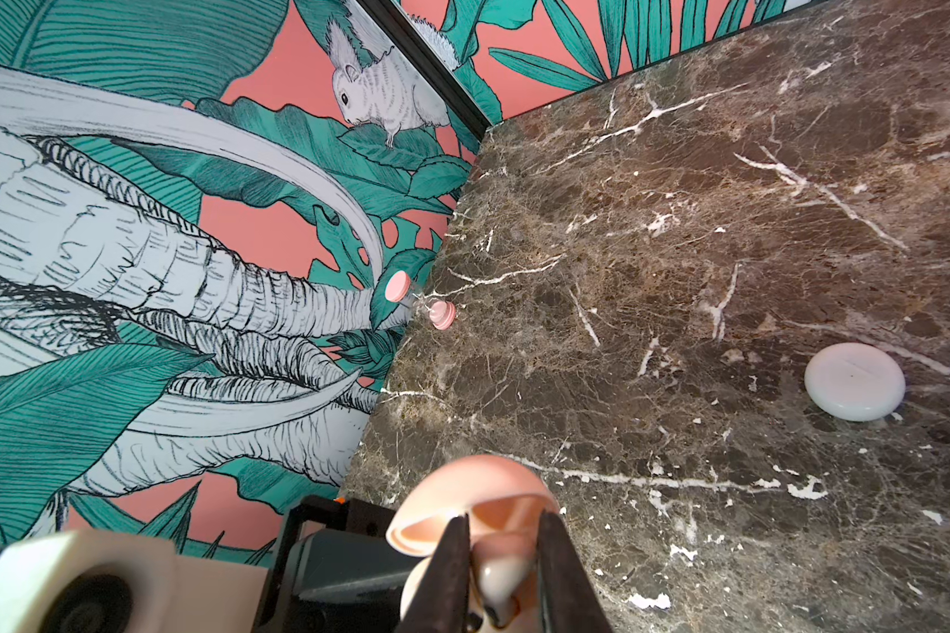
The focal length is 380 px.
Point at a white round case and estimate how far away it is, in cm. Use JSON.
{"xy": [852, 382], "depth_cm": 24.8}
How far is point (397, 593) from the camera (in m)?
0.134
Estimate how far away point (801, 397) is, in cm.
27.8
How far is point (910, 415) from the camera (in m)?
0.240
